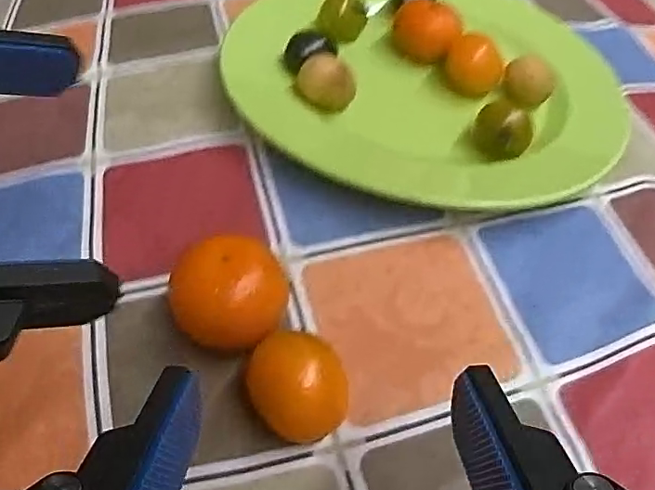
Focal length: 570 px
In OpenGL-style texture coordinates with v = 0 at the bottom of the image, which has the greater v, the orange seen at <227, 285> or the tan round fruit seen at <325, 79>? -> the tan round fruit
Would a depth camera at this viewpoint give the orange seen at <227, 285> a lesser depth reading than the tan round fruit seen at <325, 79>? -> yes
